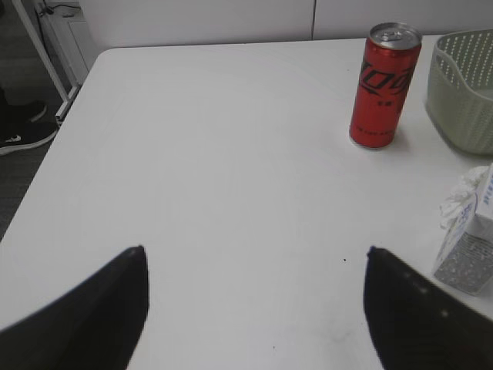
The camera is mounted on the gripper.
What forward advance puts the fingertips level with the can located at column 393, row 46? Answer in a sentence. The approach depth from the fingertips to the can located at column 393, row 46 is about 328 mm.
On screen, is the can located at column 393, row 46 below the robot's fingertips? No.
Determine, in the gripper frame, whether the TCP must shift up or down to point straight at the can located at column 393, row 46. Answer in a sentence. In the end effector's frame, the vertical direction toward the can located at column 393, row 46 is up.
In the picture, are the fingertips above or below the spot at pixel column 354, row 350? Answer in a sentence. The fingertips appear above the spot at pixel column 354, row 350 in the picture.
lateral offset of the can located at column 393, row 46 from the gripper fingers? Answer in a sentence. The lateral offset of the can located at column 393, row 46 from the gripper fingertips is 152 mm right.
